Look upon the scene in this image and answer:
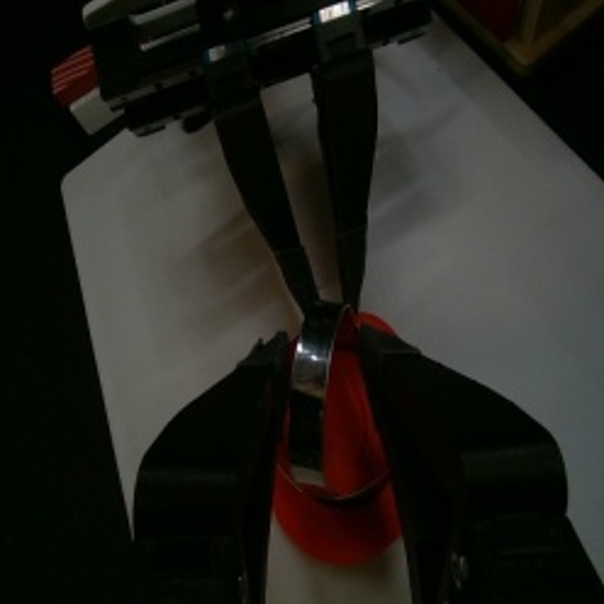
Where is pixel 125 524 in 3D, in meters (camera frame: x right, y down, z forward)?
(-0.085, 0.081, 0.182)

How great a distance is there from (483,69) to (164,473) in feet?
0.788

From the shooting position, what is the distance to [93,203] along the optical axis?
26.3cm

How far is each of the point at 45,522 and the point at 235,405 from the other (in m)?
0.166

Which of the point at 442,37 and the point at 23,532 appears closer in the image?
the point at 23,532

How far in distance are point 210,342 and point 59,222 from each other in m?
0.147

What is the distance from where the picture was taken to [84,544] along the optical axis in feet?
0.603

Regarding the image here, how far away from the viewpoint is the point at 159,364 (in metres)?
0.208

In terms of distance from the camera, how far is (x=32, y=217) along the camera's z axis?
0.897ft

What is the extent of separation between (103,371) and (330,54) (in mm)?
174

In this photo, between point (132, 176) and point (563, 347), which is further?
point (132, 176)

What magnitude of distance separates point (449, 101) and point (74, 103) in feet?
0.856

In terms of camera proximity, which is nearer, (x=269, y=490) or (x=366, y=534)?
(x=269, y=490)

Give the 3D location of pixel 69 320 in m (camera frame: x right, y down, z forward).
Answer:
(-0.144, 0.009, 0.233)

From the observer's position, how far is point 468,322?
17.7cm

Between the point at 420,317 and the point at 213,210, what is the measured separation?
0.436ft

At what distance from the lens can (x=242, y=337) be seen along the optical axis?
202mm

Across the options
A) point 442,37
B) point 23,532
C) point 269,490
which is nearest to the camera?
point 269,490

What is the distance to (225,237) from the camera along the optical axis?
0.745ft

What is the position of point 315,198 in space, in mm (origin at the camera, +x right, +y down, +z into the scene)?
(8, -45, 222)

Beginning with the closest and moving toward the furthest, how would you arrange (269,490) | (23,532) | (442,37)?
(269,490) < (23,532) < (442,37)

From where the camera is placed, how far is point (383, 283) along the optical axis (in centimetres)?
19.4

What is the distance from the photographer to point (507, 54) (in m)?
0.215
